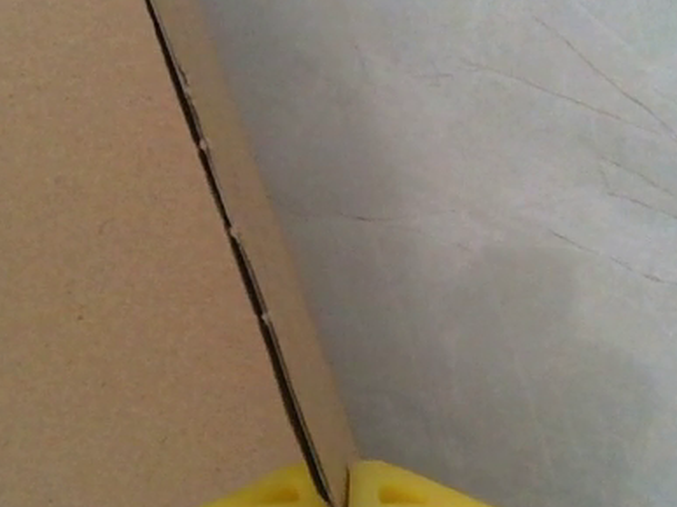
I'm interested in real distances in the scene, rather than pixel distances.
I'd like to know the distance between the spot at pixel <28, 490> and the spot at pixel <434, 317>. distance from the spot at pixel <28, 490> to the spot at pixel <434, 317> is roughly 9.8 cm
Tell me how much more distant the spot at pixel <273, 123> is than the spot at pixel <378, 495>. Along the depth axis, the spot at pixel <273, 123> lies beyond the spot at pixel <378, 495> by 8.6 cm.
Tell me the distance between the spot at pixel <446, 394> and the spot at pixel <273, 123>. The distance of the spot at pixel <446, 394> from the spot at pixel <273, 123> is about 7.6 cm.
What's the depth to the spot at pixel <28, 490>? Judging by eye, the spot at pixel <28, 490> is 15.2 cm from the camera.
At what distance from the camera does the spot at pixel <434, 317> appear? The depth of the spot at pixel <434, 317> is 15.6 cm.
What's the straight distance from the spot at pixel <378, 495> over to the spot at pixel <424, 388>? From the spot at pixel <378, 495> to the spot at pixel <424, 388> it is 7.6 cm.
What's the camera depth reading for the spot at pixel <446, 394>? The distance from the camera to the spot at pixel <446, 394> is 15.4 cm.
